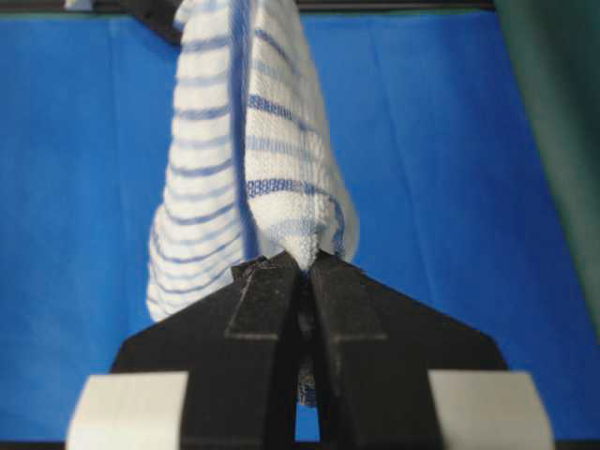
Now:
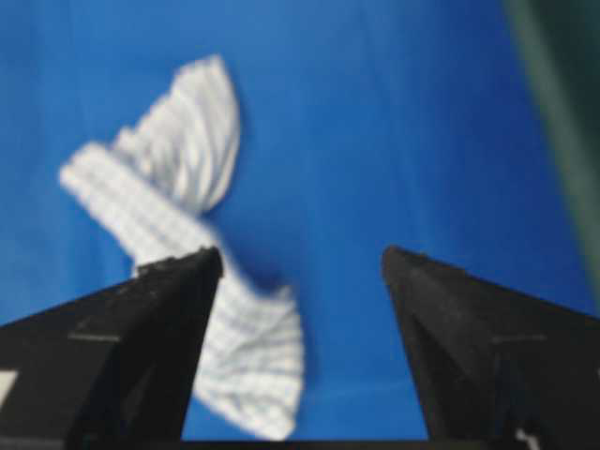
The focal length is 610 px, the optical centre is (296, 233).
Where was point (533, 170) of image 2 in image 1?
[538, 243]
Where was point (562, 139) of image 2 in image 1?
[564, 213]
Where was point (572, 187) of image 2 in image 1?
[576, 261]
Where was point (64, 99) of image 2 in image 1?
[90, 180]
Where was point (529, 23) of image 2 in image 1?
[529, 105]
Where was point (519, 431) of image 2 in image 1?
on the gripper
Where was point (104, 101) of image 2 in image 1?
[128, 181]
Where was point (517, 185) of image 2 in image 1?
[521, 258]
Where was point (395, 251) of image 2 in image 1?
on the gripper
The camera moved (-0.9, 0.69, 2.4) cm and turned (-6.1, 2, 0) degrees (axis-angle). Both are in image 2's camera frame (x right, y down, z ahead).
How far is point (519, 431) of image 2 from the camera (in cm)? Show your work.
Match in image 1: it moves with the camera, so can't triangulate
Depth by eye: about 7.9 cm
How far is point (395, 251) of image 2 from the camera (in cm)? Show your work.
Match in image 1: it moves with the camera, so can't triangulate
Depth by eye: about 14.0 cm
